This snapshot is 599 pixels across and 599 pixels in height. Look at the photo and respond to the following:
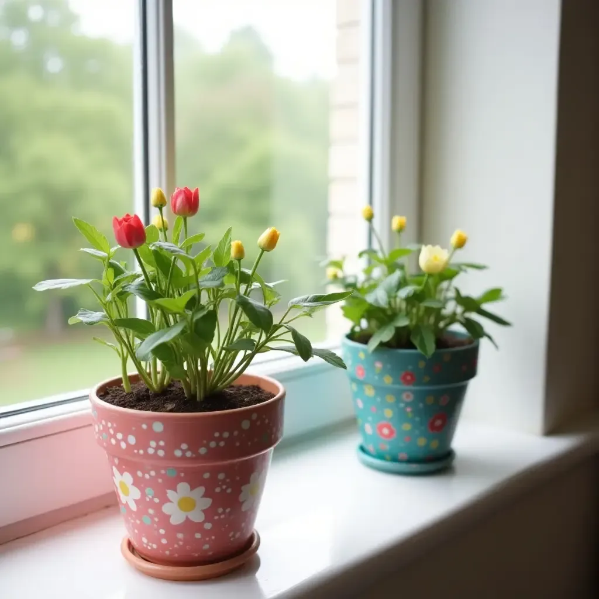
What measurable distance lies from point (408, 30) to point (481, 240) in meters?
0.38

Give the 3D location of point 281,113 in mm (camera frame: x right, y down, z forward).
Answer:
(-30, -303, 1101)

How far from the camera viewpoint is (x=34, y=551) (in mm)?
705

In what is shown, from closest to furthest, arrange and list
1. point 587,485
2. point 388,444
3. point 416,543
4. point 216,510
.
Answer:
point 216,510 → point 416,543 → point 388,444 → point 587,485

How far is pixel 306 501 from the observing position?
845 mm

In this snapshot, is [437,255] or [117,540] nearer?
[117,540]

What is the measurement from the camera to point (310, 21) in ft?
3.60

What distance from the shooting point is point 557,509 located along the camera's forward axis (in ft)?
3.41

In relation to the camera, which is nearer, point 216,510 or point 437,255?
point 216,510

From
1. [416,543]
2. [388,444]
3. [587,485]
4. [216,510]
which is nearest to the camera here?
[216,510]

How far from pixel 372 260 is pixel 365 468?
373 mm

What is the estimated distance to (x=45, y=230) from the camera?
81cm

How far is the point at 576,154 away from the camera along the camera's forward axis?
41.9 inches

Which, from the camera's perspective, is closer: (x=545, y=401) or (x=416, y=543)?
(x=416, y=543)

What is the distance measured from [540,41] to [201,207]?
22.1 inches

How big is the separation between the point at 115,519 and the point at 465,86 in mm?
848

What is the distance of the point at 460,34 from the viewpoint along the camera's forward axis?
3.67 feet

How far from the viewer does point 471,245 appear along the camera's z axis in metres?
1.12

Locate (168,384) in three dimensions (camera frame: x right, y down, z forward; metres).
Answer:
(-0.14, 0.09, 0.70)

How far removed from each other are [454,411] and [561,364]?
28cm

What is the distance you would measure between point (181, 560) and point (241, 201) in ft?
1.83

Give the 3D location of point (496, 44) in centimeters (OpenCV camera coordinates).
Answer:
(31, -40, 107)

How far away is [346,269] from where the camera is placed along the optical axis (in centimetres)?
122
